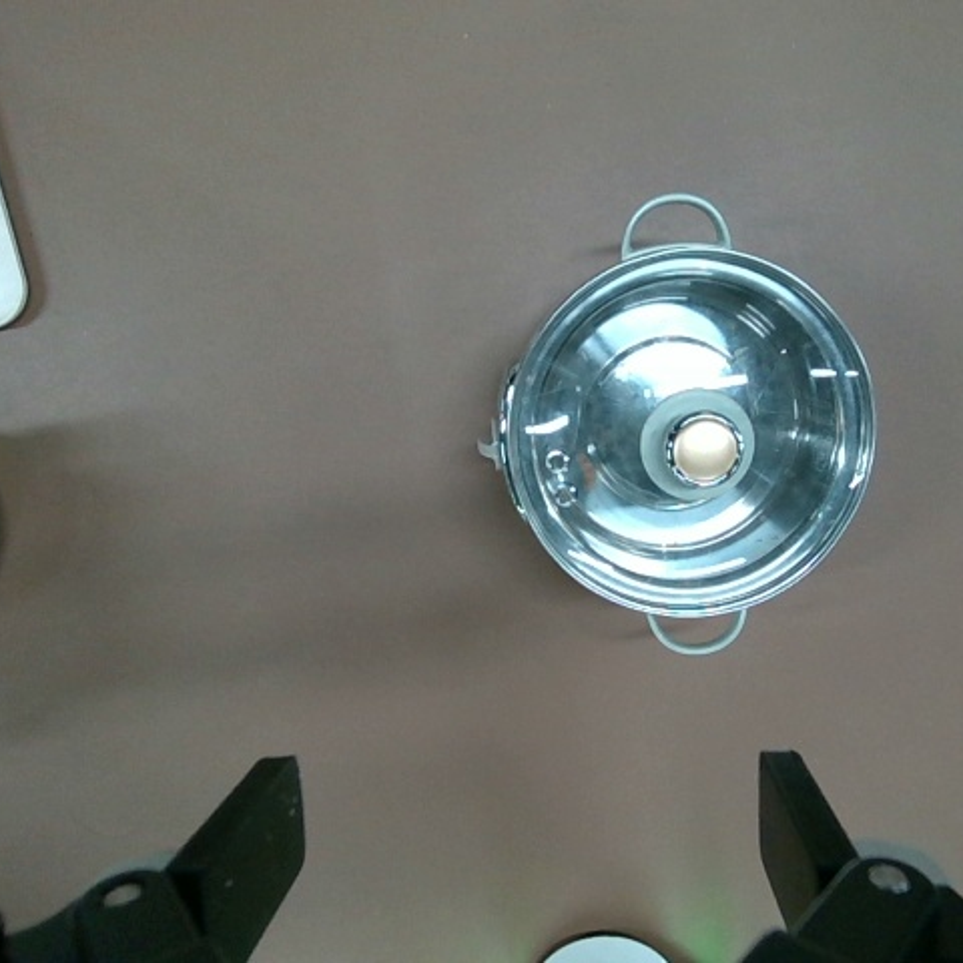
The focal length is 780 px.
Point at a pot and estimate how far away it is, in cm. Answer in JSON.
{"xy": [683, 442], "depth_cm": 45.3}
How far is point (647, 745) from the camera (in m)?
0.67
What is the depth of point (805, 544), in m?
0.53
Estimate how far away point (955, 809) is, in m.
0.69
